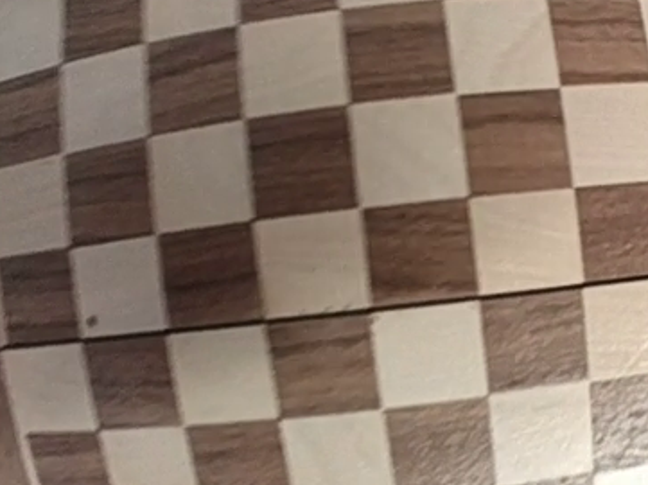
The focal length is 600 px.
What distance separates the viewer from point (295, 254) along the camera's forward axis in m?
0.172

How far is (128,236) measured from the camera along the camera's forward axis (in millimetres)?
179

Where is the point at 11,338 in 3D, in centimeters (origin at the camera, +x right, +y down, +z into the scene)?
(-10.6, 3.0, 18.5)

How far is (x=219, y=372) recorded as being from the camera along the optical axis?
17.5 centimetres

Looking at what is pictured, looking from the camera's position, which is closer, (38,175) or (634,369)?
(634,369)

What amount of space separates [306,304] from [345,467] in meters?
0.050

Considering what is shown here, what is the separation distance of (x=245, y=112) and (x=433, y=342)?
8.6 centimetres

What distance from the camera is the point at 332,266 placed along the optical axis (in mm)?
170

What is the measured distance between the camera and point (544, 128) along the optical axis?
0.533ft

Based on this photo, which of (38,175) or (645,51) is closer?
(645,51)

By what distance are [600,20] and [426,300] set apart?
9.9 cm

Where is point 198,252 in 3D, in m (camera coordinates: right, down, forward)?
(-0.037, 0.003, 0.176)

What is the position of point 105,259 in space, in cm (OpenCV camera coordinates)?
(-6.8, 0.5, 18.0)

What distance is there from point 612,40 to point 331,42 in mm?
84

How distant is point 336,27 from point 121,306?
10.5 centimetres

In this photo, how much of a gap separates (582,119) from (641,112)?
19 millimetres

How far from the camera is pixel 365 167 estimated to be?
0.555 feet

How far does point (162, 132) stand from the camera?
0.177 m

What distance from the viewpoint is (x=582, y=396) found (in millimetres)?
161

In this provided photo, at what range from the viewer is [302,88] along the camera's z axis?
172mm

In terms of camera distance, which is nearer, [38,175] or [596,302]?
[596,302]
